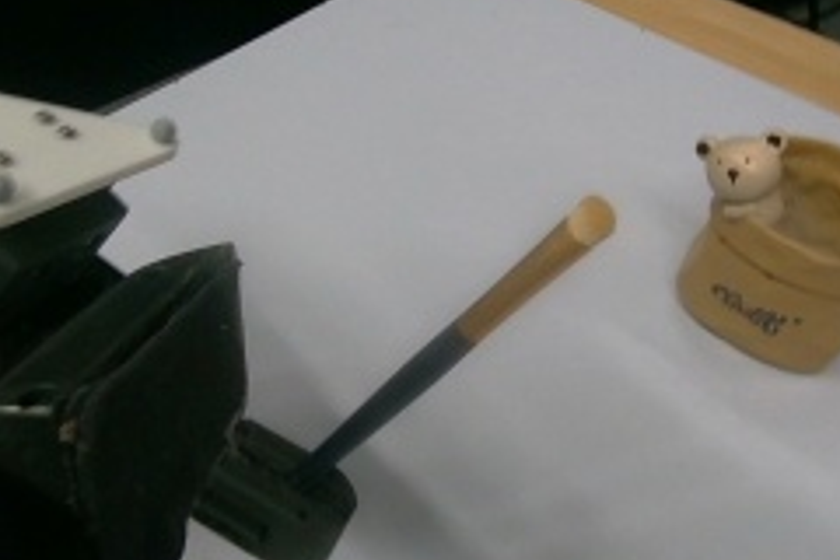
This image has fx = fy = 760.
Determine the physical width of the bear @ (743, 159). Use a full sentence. The estimated width of the bear @ (743, 159) is 2.6cm.
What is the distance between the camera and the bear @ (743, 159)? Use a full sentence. The bear @ (743, 159) sits 28.4cm from the camera.
